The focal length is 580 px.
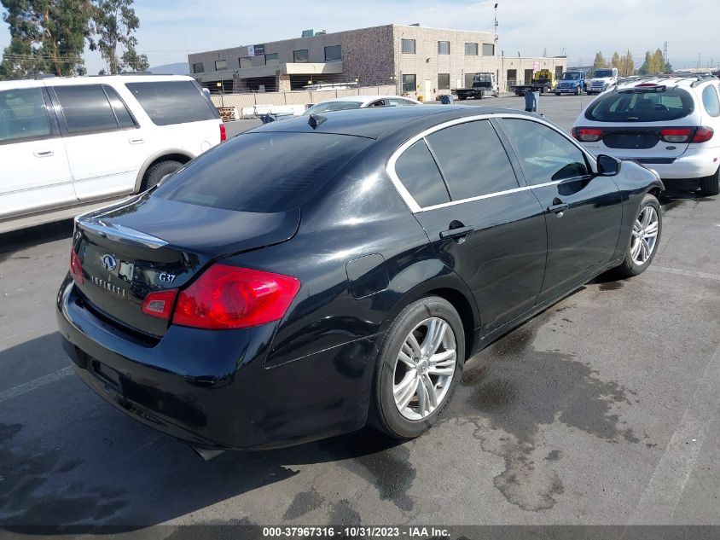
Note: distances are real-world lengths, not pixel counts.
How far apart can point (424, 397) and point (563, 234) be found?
1.66m

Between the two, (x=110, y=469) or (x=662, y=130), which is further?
(x=662, y=130)

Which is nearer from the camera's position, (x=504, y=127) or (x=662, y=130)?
(x=504, y=127)

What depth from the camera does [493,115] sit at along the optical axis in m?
3.77

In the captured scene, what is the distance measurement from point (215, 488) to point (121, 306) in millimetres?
979

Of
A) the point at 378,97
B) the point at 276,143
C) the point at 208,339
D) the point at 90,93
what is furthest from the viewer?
the point at 378,97

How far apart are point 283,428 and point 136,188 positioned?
5.97 m

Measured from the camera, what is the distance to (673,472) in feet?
9.07

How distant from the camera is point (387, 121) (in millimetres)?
3383

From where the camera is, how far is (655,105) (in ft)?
25.1

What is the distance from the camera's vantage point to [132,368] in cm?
251

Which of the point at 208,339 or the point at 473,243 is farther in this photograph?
the point at 473,243

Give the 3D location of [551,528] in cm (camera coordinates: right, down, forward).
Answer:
(81, 109, 246)

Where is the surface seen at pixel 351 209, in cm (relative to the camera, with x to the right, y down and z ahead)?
(-4, -29, 278)

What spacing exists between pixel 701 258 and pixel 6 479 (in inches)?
239

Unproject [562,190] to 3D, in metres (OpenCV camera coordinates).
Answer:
(1.40, -0.55, 4.03)

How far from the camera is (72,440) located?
321cm

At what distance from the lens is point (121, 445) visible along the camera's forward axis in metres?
3.16

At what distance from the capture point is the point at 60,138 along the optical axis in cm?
689

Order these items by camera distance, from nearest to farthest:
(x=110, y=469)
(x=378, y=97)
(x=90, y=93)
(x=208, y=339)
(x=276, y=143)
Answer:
(x=208, y=339), (x=110, y=469), (x=276, y=143), (x=90, y=93), (x=378, y=97)

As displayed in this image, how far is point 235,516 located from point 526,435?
1543 mm

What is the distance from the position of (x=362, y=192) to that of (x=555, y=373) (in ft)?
6.03

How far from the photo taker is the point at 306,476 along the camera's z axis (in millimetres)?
2877
